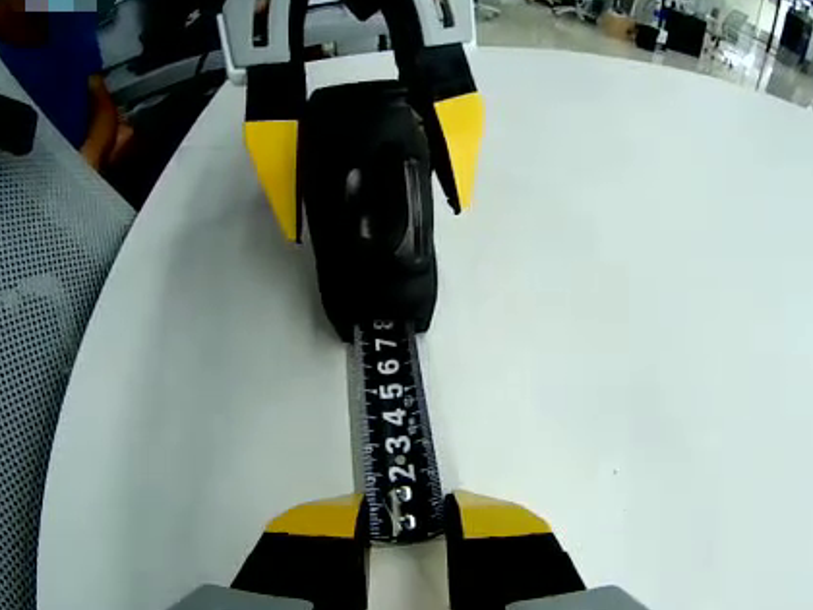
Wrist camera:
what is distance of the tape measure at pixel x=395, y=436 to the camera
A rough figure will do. Approximately 13 centimeters
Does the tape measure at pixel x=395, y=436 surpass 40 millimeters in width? No
